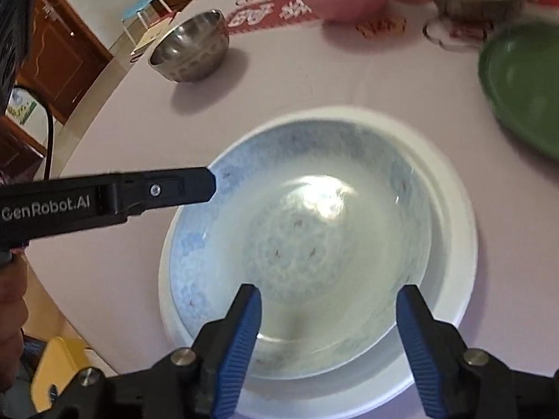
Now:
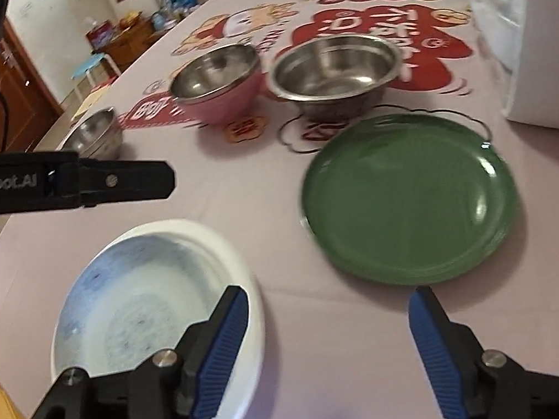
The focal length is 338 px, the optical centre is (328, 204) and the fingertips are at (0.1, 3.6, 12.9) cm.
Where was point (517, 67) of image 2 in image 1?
out of view
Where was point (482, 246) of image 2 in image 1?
out of view
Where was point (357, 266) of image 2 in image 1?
[551, 150]
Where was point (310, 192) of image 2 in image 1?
[486, 80]
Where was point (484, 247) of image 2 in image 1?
out of view
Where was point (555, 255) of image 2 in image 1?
out of view
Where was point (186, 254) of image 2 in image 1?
[361, 138]
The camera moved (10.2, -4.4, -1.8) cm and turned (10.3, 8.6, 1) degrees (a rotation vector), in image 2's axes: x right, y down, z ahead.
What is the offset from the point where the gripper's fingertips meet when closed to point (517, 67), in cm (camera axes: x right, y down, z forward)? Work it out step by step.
Match in image 1: out of view, so can't triangulate
Estimated depth ≈ 24.1 cm
Right of the camera ≈ 16.4 cm
Down from the camera ≈ -11.8 cm
Offset = (right, down, depth) - fingertips = (16.4, -11.8, 24.1) - (0.1, 3.6, 12.9) = (16.3, -15.4, 11.2) cm
Would closing now pinch that exact spot? no
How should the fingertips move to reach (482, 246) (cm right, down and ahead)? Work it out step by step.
Match in image 1: out of view, so can't triangulate
Estimated depth ≈ 22.0 cm
Right of the camera ≈ 10.9 cm
Down from the camera ≈ 3.0 cm
Offset = (right, down, depth) - fingertips = (10.9, 3.0, 22.0) - (0.1, 3.6, 12.9) = (10.8, -0.6, 9.1) cm
Would closing now pinch that exact spot? no
